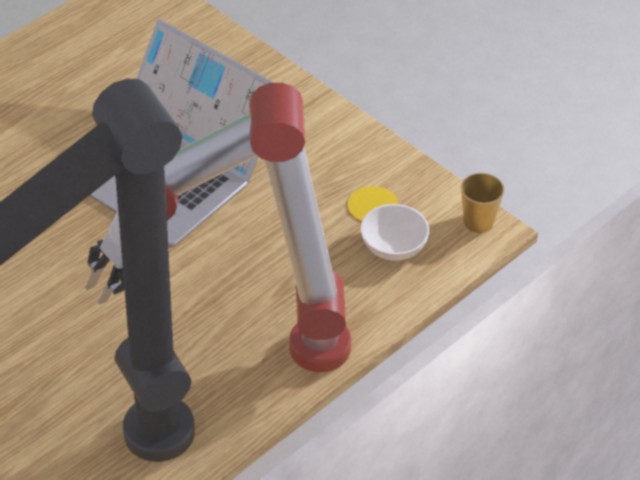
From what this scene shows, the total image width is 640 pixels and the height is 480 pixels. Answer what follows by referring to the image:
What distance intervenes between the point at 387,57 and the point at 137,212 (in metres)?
2.40

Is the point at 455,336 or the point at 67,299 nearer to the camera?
the point at 455,336

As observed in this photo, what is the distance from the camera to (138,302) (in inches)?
100.71

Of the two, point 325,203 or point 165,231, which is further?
point 325,203

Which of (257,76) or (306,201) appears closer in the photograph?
(306,201)

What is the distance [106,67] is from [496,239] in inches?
36.53

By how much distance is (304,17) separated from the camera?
483.2cm

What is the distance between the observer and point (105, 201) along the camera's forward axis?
322.1cm

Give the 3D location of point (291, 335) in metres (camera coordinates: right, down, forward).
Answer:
(-0.051, 0.171, 2.968)

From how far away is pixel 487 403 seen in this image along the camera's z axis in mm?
2462

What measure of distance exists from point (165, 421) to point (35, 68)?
1036mm

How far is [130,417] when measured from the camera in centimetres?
284.3

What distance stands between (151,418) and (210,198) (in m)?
0.60

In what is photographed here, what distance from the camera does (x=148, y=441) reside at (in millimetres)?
2809

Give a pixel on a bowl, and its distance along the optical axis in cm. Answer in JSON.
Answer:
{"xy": [394, 231], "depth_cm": 318.2}

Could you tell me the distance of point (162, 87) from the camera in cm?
334.4

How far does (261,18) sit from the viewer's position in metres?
4.83

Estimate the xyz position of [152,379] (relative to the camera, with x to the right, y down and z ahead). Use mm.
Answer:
(-269, 224, 2666)
